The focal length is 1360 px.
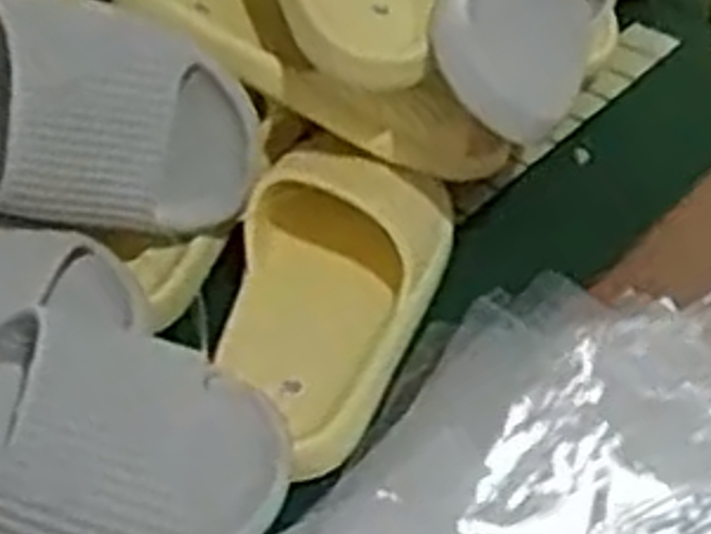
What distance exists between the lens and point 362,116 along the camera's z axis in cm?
72.6

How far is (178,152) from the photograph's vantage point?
0.69 metres

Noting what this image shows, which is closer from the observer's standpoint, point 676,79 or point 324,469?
point 324,469

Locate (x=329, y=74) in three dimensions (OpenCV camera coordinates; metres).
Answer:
(-0.014, -0.102, 0.719)

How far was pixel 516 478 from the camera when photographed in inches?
21.36

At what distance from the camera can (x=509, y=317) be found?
69.7 cm

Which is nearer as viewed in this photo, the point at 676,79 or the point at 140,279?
the point at 140,279

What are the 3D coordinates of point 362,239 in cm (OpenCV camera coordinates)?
(0.4, -1.4, 71.3)

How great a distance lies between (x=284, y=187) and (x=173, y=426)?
0.546 ft

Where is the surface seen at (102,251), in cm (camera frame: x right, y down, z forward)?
(-12.8, -0.8, 68.7)

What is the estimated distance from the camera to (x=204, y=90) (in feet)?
2.29

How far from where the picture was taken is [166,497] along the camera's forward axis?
58.1 centimetres

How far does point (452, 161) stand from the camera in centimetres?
75.7

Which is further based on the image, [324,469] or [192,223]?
[192,223]

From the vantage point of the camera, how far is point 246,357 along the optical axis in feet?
2.19

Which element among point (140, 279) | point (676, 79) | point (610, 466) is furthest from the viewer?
point (676, 79)

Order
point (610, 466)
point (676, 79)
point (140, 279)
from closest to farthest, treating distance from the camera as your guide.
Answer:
point (610, 466)
point (140, 279)
point (676, 79)

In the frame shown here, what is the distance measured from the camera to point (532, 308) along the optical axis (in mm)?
705

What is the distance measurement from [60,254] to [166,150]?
7.5cm

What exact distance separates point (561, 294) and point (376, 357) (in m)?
0.10

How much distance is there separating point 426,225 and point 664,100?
233 millimetres

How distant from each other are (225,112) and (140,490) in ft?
0.73

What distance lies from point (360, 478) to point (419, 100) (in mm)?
218
